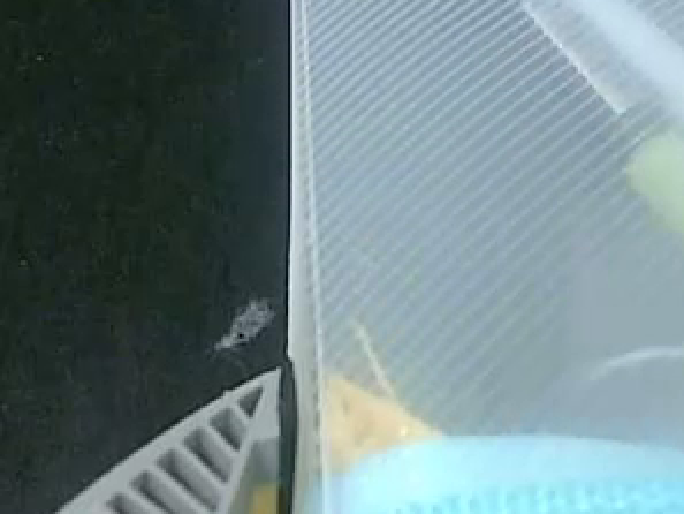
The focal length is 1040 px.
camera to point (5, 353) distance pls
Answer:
25.3 centimetres.
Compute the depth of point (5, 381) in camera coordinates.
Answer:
25.4 centimetres.
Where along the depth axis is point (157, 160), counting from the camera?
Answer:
24.5 centimetres.
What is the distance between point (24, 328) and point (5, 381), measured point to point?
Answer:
1.4 centimetres.
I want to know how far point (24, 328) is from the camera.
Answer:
25.2 centimetres.
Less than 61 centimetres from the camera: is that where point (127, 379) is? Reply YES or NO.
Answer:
YES.
